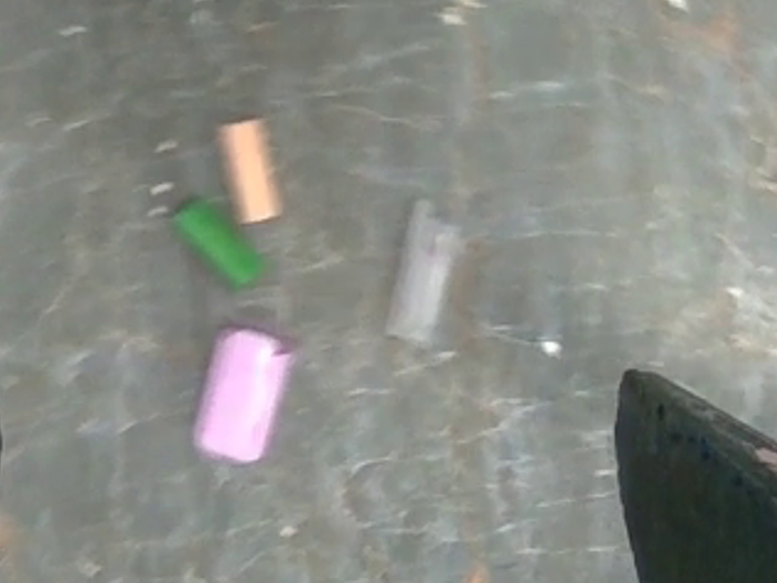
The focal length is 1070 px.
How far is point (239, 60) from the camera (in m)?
0.325
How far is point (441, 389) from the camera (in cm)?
34.1
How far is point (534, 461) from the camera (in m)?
0.342
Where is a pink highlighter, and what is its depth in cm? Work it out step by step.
Location: (252, 360)
Endpoints: (227, 458), (259, 331)
Size in pixels = √((259 - 227)² + (458 - 331)²) = 131 px
True size ≈ 4.2 cm
Depth = focal length · true size / size in pixels = 1070 · 4.2 / 131 = 34.3 cm
